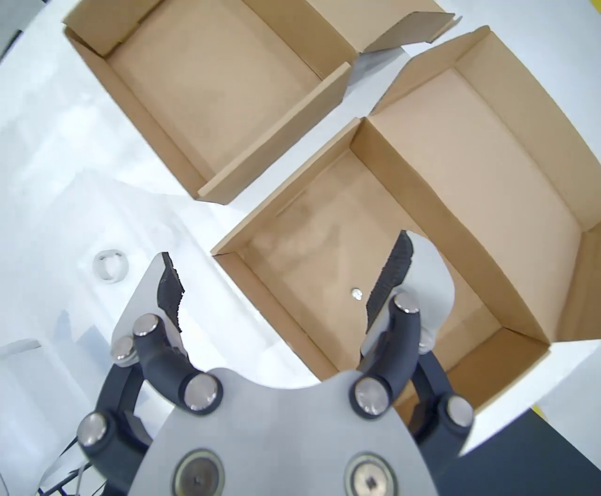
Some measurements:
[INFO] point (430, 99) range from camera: 25.7 centimeters
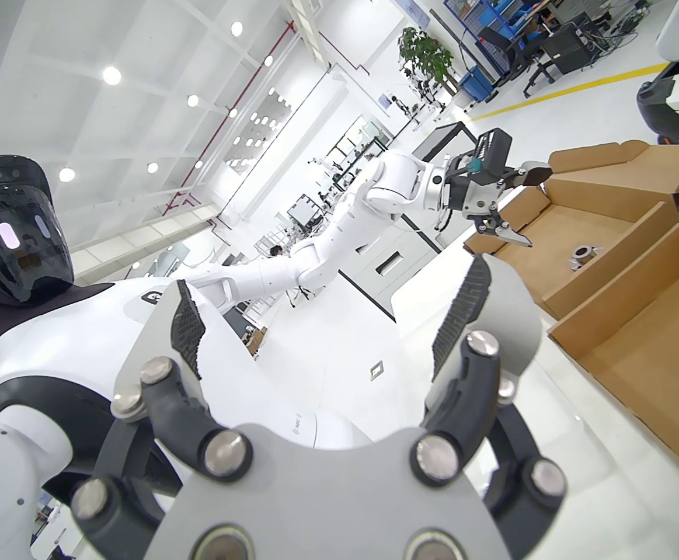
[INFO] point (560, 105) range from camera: 249.7 centimeters
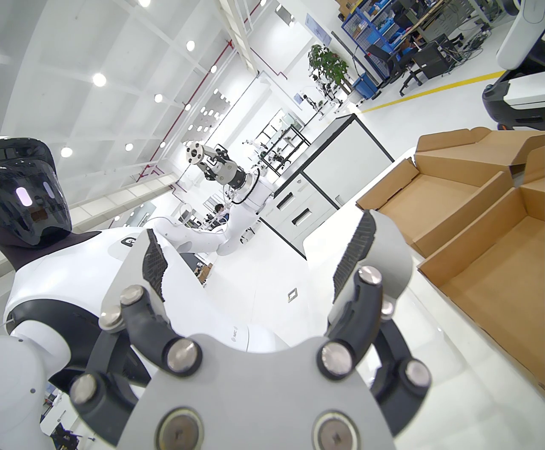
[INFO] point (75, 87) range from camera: 304.8 centimeters
